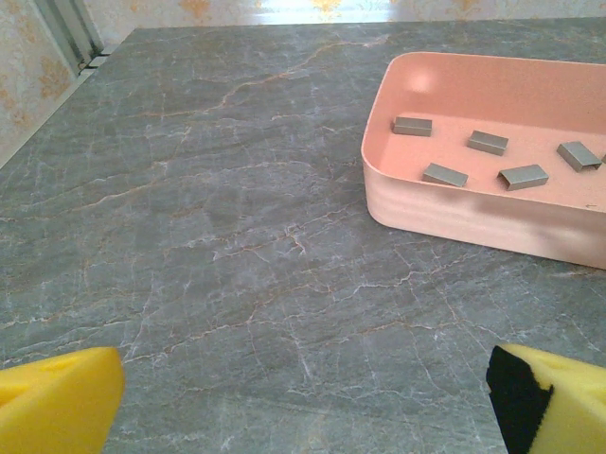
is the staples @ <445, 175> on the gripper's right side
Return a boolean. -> true
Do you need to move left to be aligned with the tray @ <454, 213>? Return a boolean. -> false
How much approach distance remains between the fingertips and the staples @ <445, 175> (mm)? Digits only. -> 149
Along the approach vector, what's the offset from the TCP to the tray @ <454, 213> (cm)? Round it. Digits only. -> 10
